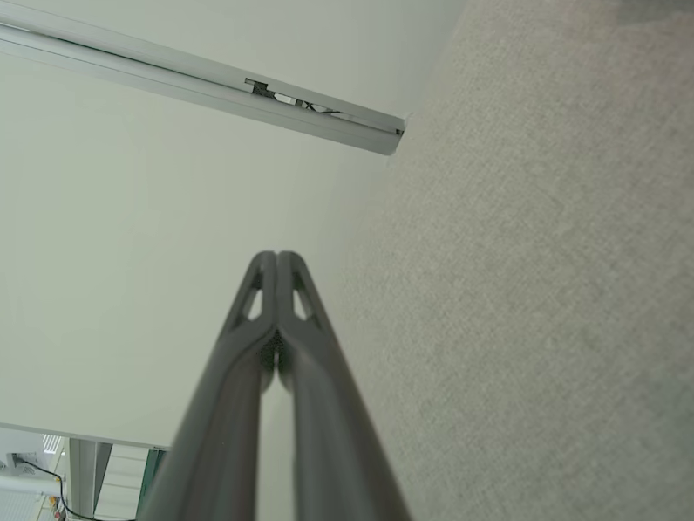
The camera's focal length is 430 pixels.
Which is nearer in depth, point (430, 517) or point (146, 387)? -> Point (430, 517).
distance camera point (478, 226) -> 24.8 centimeters.
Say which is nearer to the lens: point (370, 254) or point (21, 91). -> Point (370, 254).
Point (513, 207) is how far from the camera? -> 22.6 centimeters.
